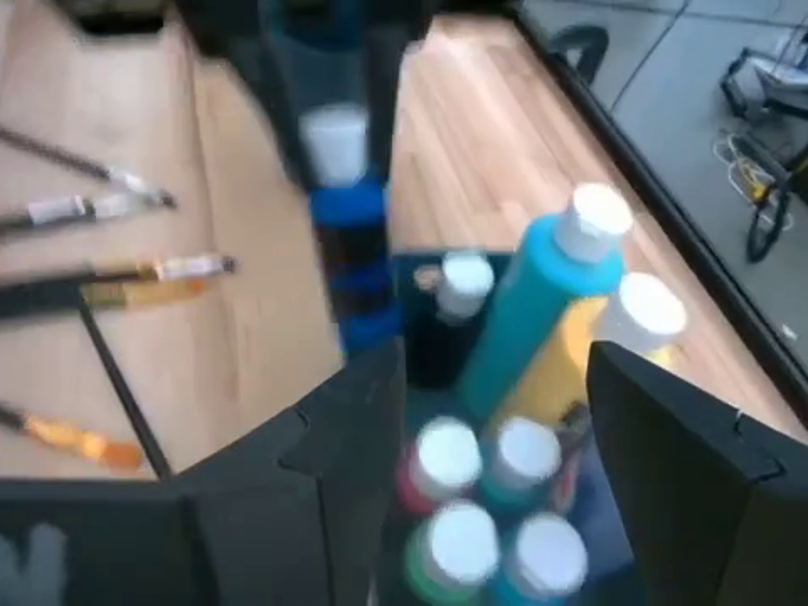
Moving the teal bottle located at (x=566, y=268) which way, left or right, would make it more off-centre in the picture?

Right

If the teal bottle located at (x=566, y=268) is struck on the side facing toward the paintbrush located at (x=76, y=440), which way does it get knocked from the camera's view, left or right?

Right

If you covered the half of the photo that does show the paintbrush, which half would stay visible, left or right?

Right

